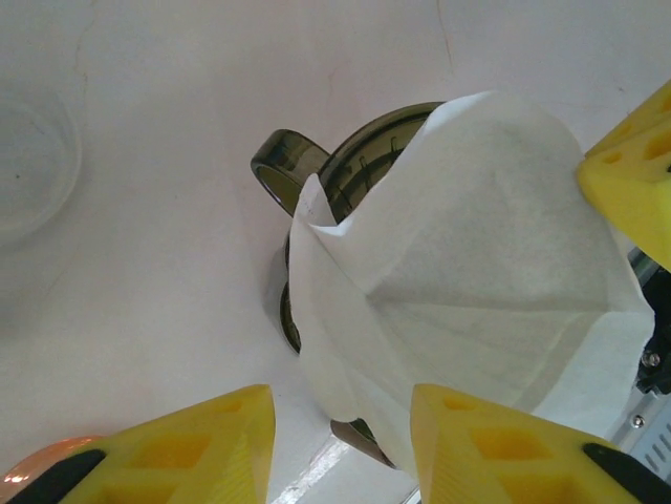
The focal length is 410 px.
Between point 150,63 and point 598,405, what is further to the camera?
point 150,63

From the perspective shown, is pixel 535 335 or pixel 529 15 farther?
pixel 529 15

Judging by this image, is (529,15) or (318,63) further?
(529,15)

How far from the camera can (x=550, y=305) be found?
0.13m

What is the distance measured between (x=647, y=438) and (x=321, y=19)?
1.373 ft

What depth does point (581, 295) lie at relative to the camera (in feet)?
0.42

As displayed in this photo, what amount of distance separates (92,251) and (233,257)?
8.4 cm

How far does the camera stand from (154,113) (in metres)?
0.27

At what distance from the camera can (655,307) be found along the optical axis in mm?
342

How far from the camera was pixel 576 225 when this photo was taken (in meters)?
0.13

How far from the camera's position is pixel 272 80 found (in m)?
0.29

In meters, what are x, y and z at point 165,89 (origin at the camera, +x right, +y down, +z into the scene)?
(-0.114, -0.108, 0.273)

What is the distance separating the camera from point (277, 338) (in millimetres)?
270

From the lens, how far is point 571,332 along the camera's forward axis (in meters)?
0.13

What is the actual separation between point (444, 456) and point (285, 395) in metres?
0.21

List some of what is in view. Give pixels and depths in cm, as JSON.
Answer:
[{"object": "filter", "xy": [472, 242], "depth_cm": 13.1}, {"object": "dripper", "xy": [281, 169], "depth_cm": 11.9}]

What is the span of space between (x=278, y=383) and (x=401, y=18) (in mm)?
292

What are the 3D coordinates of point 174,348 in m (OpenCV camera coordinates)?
(-0.100, 0.059, 0.254)
